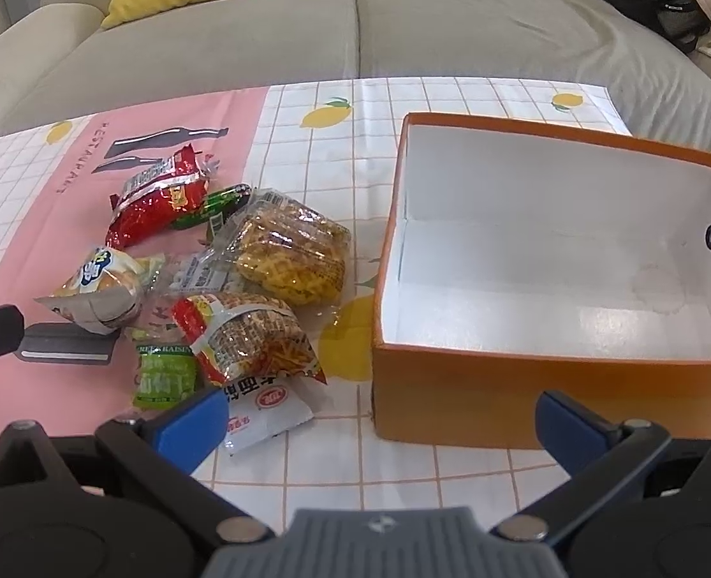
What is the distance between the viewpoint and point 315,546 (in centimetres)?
5.3

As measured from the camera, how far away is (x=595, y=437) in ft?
0.305

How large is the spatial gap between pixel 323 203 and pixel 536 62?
0.469 m

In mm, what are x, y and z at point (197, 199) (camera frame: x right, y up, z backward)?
(-147, 82, -422)

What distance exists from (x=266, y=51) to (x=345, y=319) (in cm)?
55.7

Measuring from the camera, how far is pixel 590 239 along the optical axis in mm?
408

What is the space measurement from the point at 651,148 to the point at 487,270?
177 millimetres

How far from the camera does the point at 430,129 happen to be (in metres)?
0.353

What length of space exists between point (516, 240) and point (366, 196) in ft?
0.491

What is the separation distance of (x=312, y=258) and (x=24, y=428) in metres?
0.292

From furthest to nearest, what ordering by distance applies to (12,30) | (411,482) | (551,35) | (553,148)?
1. (12,30)
2. (551,35)
3. (553,148)
4. (411,482)

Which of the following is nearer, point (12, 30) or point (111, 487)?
point (111, 487)

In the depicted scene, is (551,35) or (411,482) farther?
(551,35)

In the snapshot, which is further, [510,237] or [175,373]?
[510,237]

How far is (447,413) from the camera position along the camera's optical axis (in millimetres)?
258

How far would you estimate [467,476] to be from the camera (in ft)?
0.929

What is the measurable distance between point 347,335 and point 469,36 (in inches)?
23.88

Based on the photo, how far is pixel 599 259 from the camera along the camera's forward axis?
393 mm

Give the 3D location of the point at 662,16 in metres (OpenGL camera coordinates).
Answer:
(0.669, 0.602, -0.764)

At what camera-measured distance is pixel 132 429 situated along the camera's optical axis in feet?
0.288

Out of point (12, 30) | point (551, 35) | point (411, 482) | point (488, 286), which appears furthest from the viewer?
point (12, 30)

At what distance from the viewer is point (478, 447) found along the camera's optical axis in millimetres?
292

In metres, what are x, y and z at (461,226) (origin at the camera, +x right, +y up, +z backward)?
(0.096, 0.057, -0.424)
